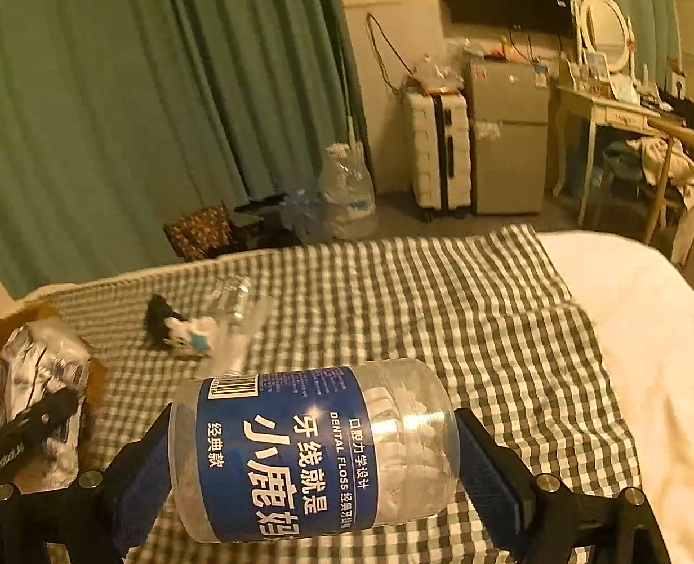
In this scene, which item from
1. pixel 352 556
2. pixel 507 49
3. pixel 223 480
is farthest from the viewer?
pixel 507 49

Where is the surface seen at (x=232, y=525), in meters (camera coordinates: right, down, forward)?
(-0.032, 0.071, 0.079)

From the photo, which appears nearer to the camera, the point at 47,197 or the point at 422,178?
the point at 47,197

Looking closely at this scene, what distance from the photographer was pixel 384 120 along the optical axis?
1778 mm

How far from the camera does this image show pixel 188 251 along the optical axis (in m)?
1.614

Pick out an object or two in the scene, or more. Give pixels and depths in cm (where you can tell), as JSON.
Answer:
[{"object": "clear dental floss jar", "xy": [310, 452]}, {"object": "white plush toy", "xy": [194, 338], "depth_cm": 38.7}]

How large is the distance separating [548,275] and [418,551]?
1.201 feet

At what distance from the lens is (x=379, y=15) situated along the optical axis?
1.409 metres

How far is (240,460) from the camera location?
8.2cm

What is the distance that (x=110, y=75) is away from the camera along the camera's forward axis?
102.2 centimetres

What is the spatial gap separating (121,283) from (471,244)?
24.00 inches

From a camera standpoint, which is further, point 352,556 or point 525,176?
point 525,176

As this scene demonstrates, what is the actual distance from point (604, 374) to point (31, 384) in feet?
1.588

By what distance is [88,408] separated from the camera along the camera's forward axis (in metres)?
0.335

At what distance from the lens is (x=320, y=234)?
1669 millimetres

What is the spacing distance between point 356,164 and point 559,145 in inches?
46.14

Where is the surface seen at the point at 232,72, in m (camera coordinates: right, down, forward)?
(-0.629, -1.232, 1.680)

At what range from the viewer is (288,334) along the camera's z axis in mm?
409
